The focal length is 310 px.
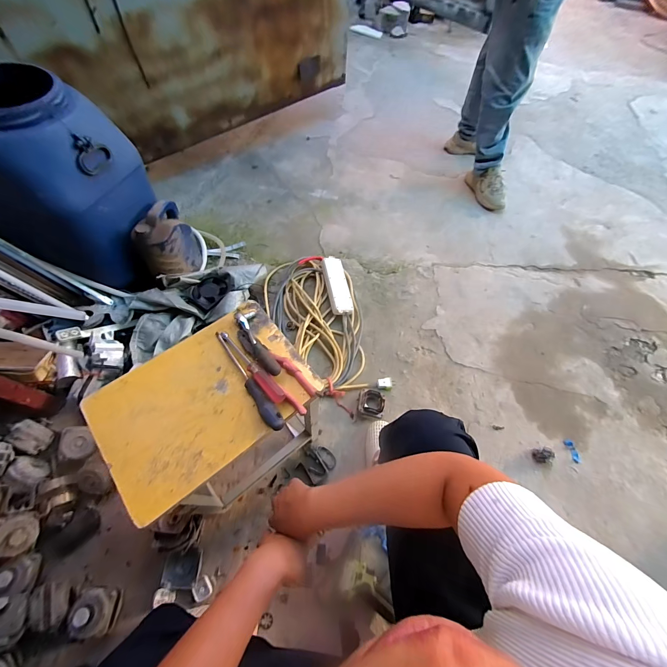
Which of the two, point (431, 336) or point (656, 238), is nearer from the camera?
point (431, 336)

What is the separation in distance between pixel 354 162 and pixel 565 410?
4.686 feet

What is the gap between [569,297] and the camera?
1.202m

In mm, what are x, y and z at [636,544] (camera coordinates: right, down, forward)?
(792, 551, 822)

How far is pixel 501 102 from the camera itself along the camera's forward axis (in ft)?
4.139

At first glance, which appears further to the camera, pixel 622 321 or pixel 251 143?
pixel 251 143

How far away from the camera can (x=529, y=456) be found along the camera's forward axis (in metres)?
0.919

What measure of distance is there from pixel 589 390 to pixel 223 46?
179.1 cm

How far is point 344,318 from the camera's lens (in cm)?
111.1

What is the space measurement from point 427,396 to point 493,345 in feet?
1.038

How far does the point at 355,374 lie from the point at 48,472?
856 millimetres

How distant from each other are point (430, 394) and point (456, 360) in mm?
164

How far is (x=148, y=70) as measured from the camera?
109.0cm

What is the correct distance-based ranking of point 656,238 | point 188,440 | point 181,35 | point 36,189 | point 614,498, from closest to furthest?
point 188,440 < point 36,189 < point 614,498 < point 181,35 < point 656,238

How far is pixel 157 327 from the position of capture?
0.978m

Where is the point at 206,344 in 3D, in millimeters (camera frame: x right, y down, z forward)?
(-231, 20, 573)

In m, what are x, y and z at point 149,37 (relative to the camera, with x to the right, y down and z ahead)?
(-0.603, -0.970, 1.027)

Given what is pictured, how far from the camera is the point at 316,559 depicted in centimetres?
78.4

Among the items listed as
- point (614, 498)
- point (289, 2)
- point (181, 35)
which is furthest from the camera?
point (289, 2)

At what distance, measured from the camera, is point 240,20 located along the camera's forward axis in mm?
1159

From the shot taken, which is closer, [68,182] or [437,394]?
[68,182]

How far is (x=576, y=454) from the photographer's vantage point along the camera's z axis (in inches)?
36.27

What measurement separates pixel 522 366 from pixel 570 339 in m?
0.229
